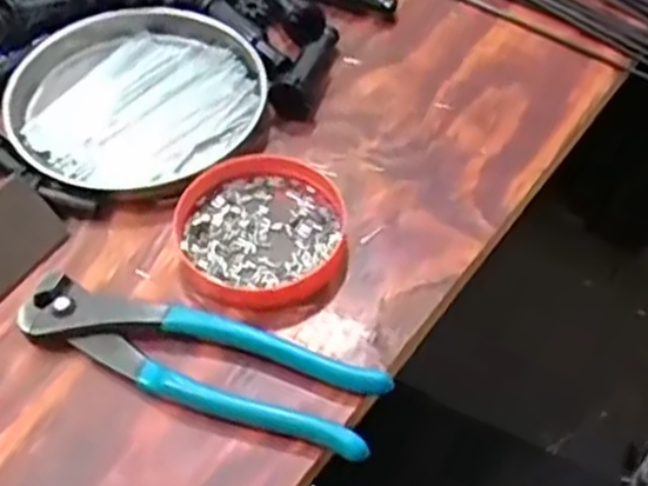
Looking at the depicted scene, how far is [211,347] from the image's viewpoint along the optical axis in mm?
381

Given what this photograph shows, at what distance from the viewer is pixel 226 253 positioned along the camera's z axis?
0.414 meters

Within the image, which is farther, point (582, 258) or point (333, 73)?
point (582, 258)

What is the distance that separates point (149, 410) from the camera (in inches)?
14.58

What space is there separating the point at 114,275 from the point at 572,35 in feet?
0.994

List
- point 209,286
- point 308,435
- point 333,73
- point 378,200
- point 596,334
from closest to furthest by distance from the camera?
1. point 308,435
2. point 209,286
3. point 378,200
4. point 333,73
5. point 596,334

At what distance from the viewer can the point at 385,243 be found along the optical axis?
0.421 metres

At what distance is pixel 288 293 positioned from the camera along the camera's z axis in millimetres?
398

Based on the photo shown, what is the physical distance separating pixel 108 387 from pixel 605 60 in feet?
1.099

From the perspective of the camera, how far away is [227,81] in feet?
1.599

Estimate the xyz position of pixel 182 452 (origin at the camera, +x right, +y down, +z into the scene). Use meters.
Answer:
(-0.059, 0.087, 0.358)

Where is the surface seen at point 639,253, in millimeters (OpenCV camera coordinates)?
(492, 16, 1315)

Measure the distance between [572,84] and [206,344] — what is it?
26.0 centimetres

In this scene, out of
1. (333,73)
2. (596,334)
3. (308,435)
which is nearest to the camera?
(308,435)

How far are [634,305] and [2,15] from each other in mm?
1078

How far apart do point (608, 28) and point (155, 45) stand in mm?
272

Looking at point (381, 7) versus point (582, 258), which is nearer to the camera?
point (381, 7)

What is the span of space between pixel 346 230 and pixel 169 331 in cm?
10.1

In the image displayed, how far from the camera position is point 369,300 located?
40.2 centimetres

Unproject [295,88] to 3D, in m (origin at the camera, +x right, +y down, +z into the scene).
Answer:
(-0.015, -0.082, 0.460)

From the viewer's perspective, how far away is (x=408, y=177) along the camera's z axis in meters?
0.447

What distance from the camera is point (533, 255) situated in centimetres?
130.0

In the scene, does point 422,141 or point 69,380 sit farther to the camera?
point 422,141
